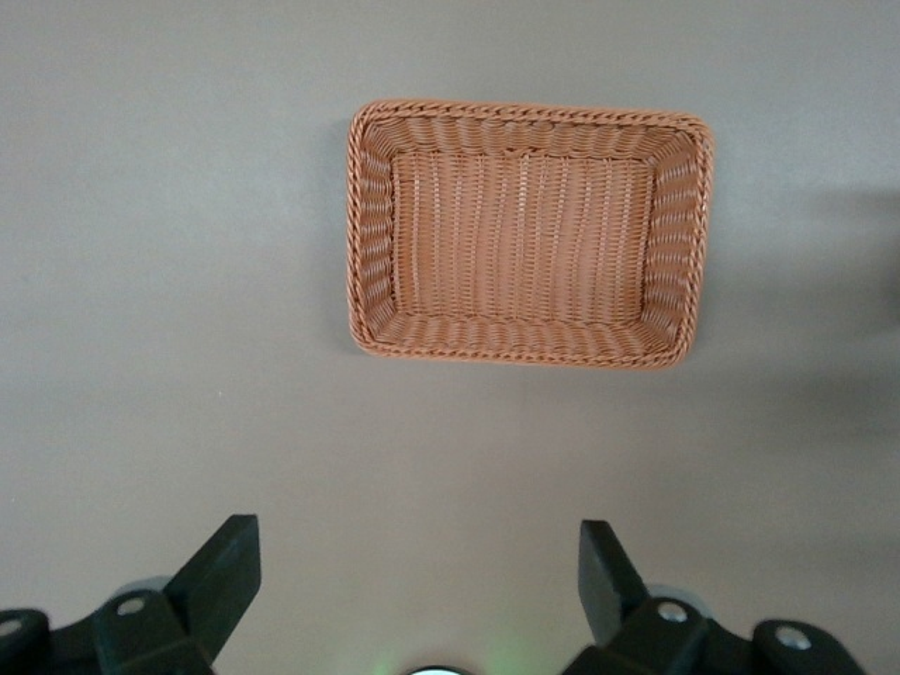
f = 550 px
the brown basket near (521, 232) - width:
24 centimetres
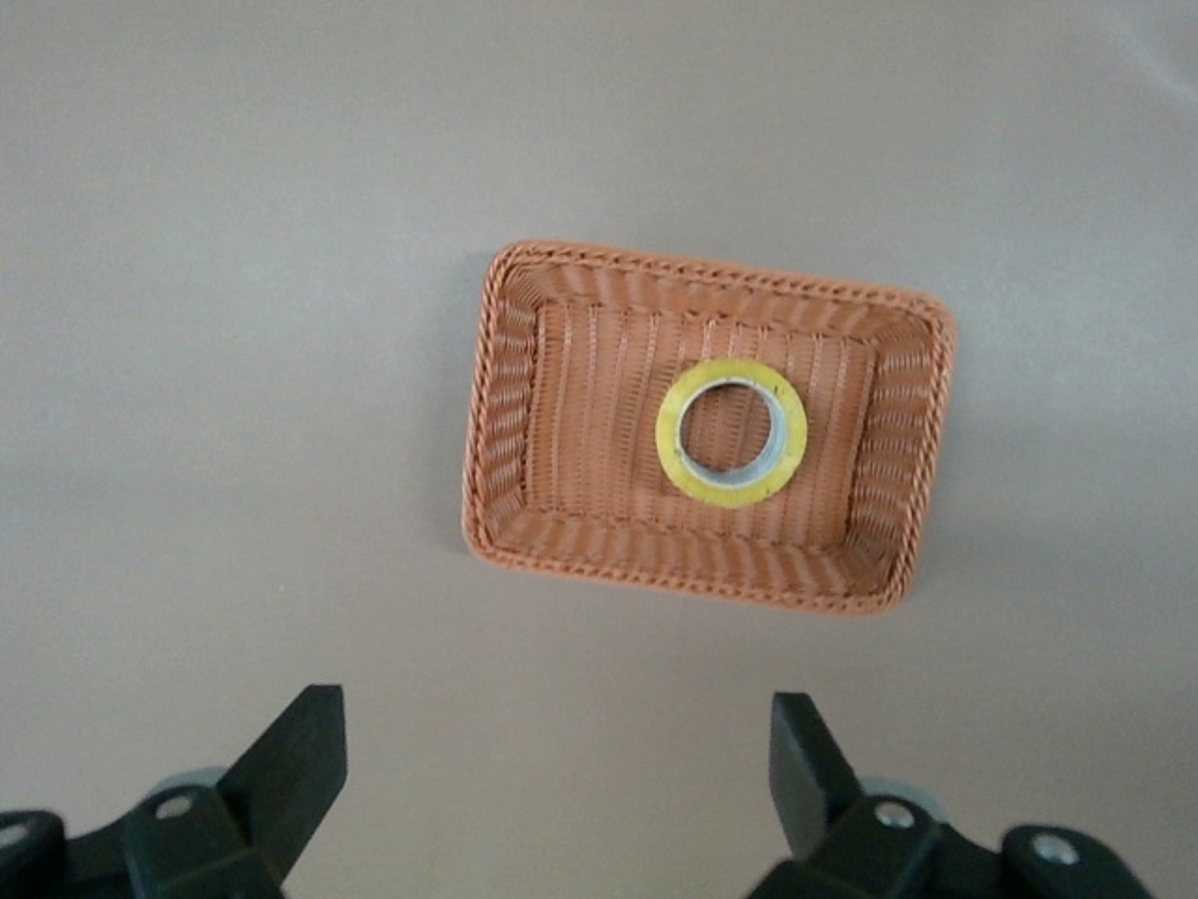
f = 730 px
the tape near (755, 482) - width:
11 centimetres
